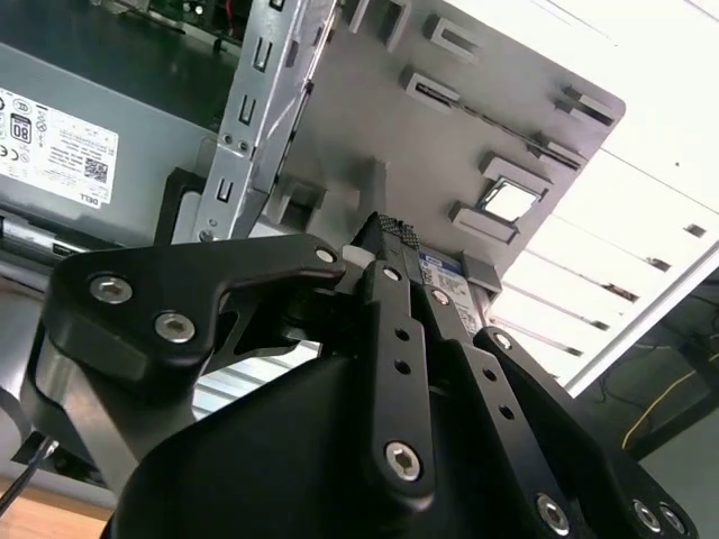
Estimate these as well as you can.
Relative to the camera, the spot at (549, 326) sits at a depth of 17.6 inches.
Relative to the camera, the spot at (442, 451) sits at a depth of 3.1 inches.
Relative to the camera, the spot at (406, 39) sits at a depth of 12.1 inches.
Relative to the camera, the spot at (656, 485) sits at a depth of 3.4 inches.
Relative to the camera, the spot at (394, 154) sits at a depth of 13.9 inches.
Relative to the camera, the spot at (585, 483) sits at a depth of 3.4 inches.
